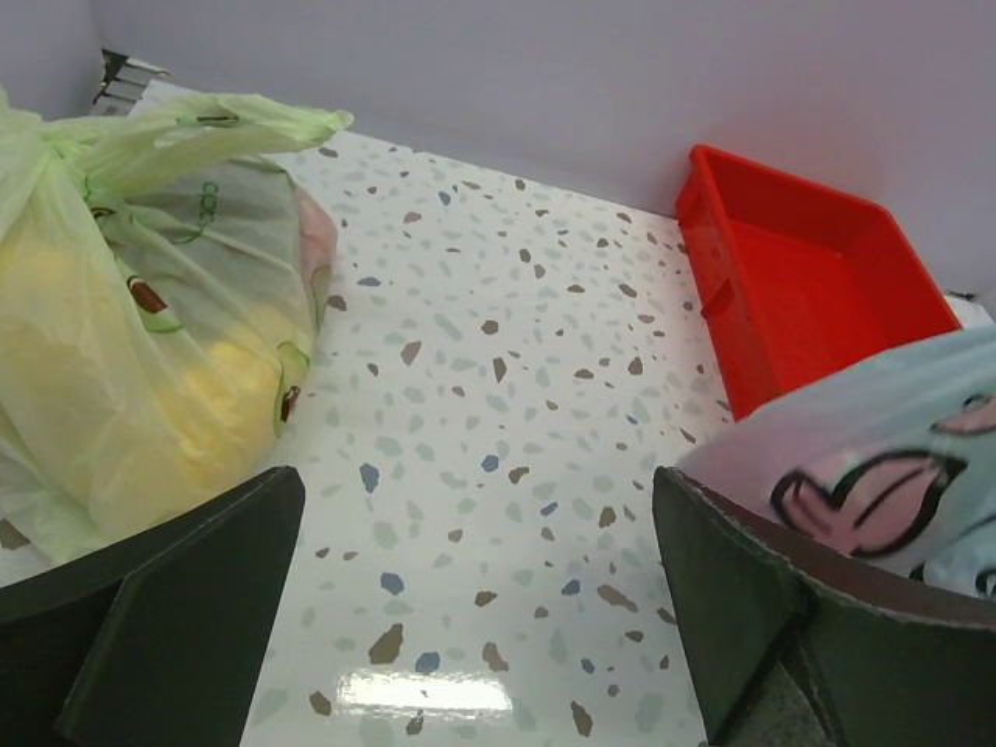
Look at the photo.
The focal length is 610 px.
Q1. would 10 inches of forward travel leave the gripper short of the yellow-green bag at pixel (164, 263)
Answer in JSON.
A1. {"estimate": false}

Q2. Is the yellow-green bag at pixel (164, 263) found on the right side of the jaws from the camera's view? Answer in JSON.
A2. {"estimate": false}

